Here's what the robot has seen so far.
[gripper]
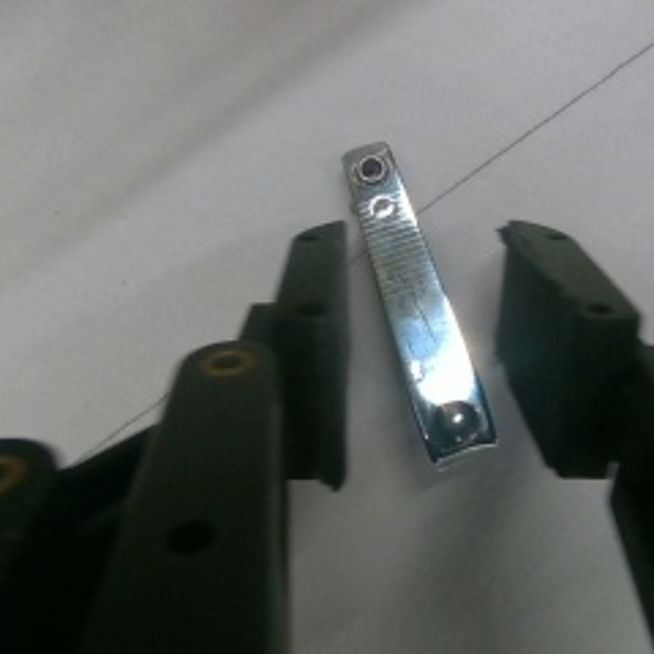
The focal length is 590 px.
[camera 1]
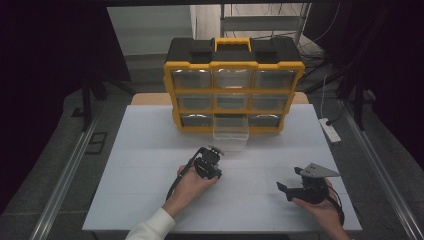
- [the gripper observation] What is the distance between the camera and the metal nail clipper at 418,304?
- The range from the camera to the metal nail clipper at 418,304 is 10.4 cm.
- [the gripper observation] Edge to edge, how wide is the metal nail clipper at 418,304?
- The breadth of the metal nail clipper at 418,304 is about 1.0 cm.
